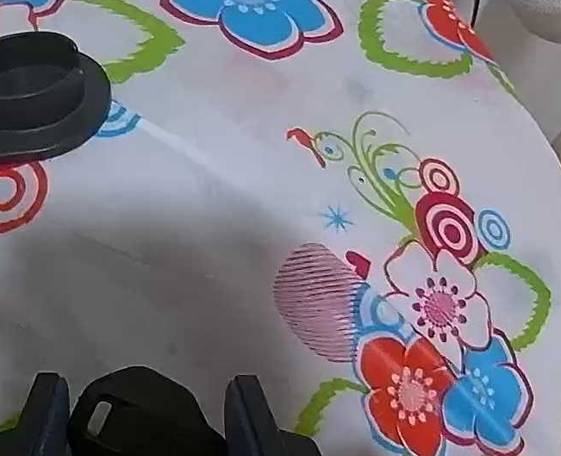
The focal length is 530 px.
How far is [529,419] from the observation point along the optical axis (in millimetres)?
153

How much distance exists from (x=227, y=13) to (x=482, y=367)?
170 millimetres

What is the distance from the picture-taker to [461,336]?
0.161 meters

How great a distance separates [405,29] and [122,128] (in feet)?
0.490

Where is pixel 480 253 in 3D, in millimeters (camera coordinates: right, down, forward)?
(72, 8, 181)

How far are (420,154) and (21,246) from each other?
5.68 inches

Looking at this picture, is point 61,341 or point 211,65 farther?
point 211,65

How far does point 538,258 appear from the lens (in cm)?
18.8

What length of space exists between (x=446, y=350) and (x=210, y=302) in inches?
2.95

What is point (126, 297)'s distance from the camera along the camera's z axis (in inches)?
5.56

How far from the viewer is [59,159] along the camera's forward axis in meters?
0.159

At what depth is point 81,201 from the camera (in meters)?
0.153

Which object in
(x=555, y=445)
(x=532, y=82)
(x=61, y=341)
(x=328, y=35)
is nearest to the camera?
(x=61, y=341)

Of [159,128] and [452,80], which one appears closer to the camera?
[159,128]

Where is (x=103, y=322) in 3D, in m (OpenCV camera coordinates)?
(-0.047, 0.026, 0.136)

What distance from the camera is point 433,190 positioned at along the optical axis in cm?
19.0

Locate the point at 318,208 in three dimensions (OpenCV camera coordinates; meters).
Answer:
(0.012, -0.006, 0.172)

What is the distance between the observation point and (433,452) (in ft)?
0.459

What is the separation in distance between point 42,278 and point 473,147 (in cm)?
16.9

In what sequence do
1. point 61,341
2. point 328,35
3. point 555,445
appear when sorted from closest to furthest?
1. point 61,341
2. point 555,445
3. point 328,35

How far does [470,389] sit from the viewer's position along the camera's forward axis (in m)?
0.153
